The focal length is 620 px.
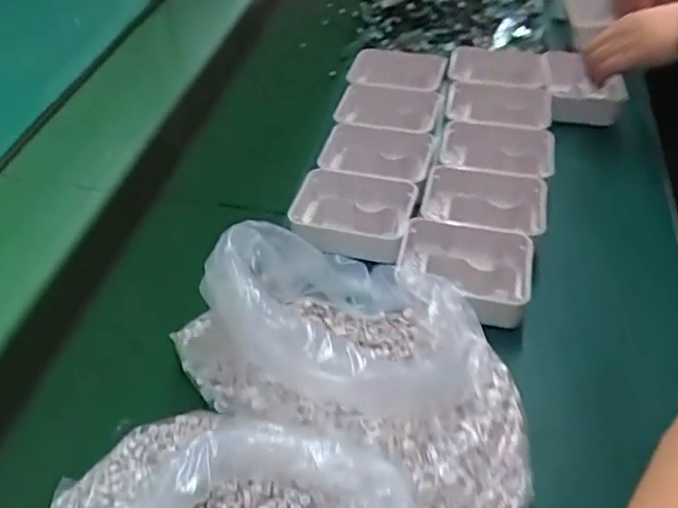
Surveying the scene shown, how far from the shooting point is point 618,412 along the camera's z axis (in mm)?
796

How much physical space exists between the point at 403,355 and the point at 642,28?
0.47 metres

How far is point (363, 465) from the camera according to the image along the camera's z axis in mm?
423

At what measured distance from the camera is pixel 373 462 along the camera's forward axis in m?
0.43

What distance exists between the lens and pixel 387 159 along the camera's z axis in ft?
2.37

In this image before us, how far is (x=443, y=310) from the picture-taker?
0.53m

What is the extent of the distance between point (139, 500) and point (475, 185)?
1.531 feet

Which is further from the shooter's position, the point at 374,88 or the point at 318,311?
the point at 374,88

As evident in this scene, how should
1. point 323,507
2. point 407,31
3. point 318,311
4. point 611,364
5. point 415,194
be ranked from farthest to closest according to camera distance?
point 407,31 > point 611,364 > point 415,194 > point 318,311 > point 323,507

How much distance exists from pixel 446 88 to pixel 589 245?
0.28 m

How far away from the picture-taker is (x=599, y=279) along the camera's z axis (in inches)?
28.68

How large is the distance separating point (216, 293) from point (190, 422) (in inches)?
4.40

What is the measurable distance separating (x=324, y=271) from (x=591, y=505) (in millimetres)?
507

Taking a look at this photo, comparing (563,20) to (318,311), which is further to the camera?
(563,20)

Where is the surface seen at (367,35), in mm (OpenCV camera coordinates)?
(43, -333, 948)

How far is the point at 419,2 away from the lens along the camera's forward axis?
3.045 feet

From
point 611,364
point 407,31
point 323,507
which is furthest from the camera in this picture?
point 407,31

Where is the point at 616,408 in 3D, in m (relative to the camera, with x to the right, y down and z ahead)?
(0.347, 0.193, 0.794)

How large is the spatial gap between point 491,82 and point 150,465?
613 millimetres

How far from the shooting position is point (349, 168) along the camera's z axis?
70.1 cm

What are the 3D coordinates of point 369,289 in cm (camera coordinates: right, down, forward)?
(2.9, 3.4, 60.3)

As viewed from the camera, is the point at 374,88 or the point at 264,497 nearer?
the point at 264,497

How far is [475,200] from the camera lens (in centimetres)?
68.3
